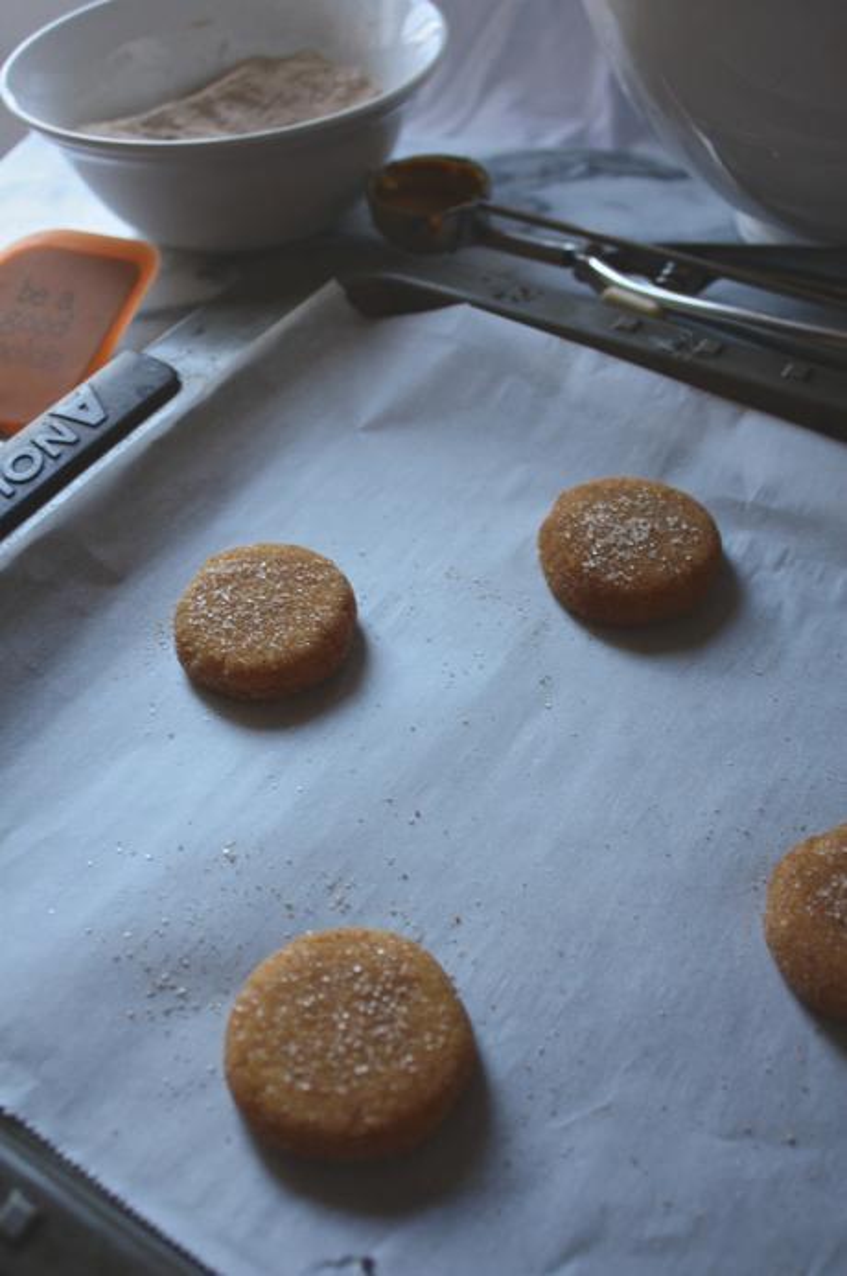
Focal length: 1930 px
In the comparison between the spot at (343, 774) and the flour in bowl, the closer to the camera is the spot at (343, 774).
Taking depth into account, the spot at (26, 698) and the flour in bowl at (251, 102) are 10.4 inches apart.
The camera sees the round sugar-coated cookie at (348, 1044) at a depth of 18.9 inches.
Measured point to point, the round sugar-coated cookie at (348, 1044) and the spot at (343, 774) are 3.5 inches apart.
